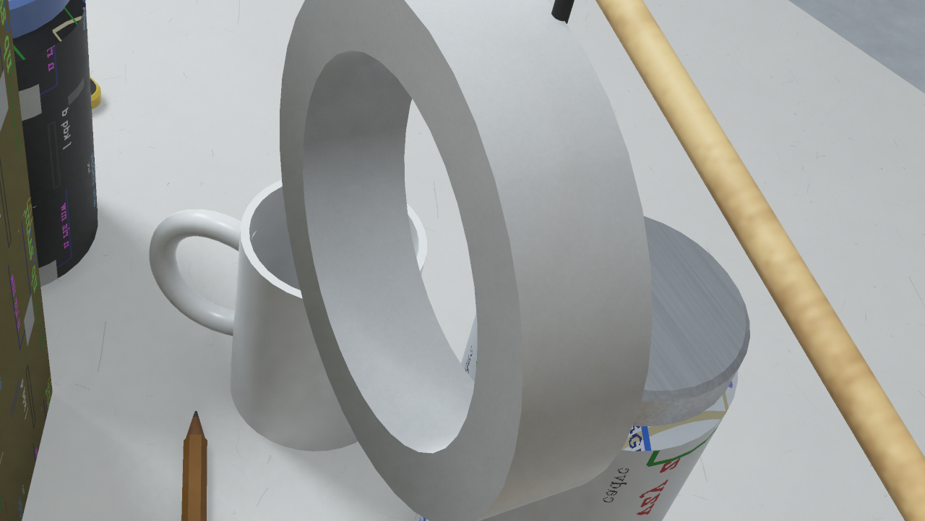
Say how far the surface at (36,434) is from the surface at (504,496).
=> Best guess: 26.6 centimeters.
Could you estimate how far the surface at (504,496) is from the camera?
=> The surface at (504,496) sits about 18.6 centimeters away.
Tell me the distance from the viewpoint to the surface at (395,196).
=> 25.1 centimeters, roughly.
How far are the surface at (320,399) and the surface at (456,473) from each other?
=> Around 21.3 centimeters, point to point.
How much further from the camera does the surface at (433,291) appear to be than the surface at (456,473)?
=> Around 30.0 centimeters, I think.
ok so the surface at (666,219) and the surface at (36,434), which one is further away from the camera in this shot
=> The surface at (666,219), by depth.
Estimate how far from the lens the surface at (320,399) is.
=> About 40.5 centimeters from the camera.
